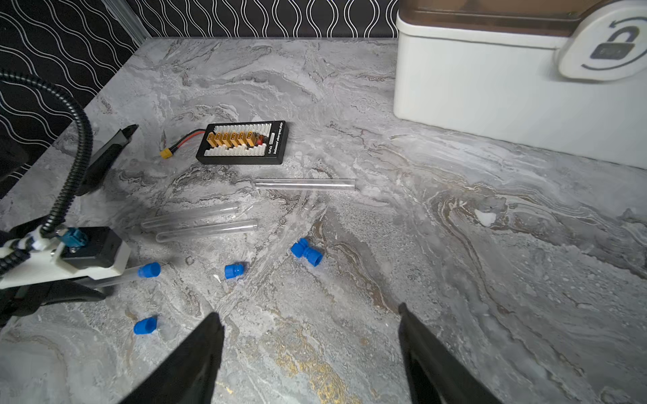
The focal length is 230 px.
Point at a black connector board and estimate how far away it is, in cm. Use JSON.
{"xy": [250, 142], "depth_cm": 35.3}
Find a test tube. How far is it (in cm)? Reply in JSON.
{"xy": [196, 213], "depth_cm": 33.8}
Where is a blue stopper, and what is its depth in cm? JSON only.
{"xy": [145, 327], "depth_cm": 26.6}
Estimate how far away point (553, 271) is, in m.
0.226
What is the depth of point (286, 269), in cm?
27.8
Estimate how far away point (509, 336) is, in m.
0.211
